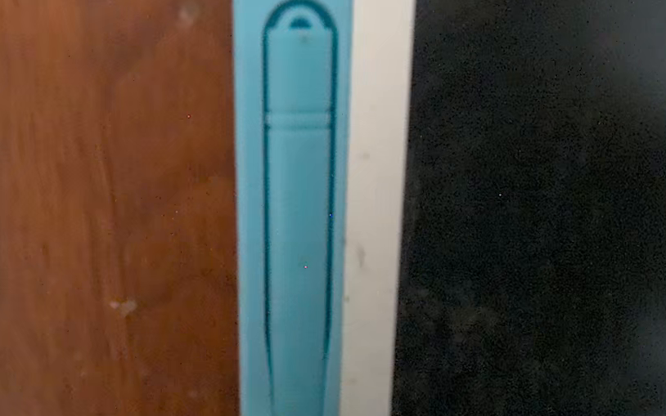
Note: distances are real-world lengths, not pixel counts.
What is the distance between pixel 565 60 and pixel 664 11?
16mm

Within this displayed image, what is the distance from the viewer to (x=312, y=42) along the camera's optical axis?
75mm

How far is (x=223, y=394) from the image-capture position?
0.295ft

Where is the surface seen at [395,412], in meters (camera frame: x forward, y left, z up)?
(0.094, -0.010, -0.032)

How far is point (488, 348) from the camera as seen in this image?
0.309 feet

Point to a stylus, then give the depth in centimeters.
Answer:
(298,285), 8.5 centimeters

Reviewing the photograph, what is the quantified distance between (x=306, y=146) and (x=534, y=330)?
0.05 metres

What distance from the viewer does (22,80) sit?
0.235 ft

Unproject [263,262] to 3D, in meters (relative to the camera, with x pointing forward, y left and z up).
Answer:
(0.083, 0.011, -0.008)

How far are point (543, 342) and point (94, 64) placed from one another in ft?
0.27

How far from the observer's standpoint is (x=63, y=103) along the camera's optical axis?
7.3cm

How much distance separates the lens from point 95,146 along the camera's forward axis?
0.08m

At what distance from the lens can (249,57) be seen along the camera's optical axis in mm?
74

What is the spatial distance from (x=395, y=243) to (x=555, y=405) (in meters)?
0.04

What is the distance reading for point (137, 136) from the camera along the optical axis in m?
0.08
